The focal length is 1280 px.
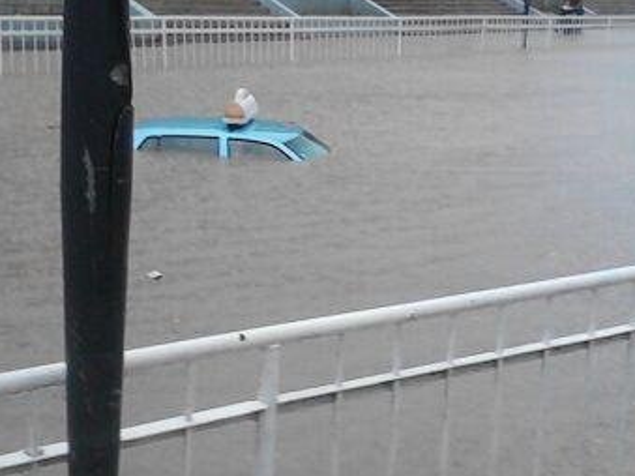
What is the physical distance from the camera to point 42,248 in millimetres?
8628

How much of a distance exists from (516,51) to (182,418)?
24.0 m

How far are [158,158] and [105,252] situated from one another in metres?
8.77

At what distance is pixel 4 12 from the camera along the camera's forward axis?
2169cm

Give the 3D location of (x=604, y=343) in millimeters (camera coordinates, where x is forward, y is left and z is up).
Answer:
(4729, -1060, -391)

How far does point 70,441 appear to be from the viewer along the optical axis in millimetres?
2905

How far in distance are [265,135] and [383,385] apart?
7596 millimetres

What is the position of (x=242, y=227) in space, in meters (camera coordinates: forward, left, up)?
(9.51, 0.56, 0.08)

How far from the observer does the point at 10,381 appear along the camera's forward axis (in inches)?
126

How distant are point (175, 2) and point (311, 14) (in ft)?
14.2

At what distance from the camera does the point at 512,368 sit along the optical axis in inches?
198

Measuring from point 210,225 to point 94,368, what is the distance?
672 cm

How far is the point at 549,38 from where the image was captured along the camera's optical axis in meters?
29.1

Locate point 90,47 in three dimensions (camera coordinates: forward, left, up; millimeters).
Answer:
(2608, 465, 390)

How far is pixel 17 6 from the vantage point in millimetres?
21970

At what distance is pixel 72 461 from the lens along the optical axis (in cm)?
291

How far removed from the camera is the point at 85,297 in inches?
107
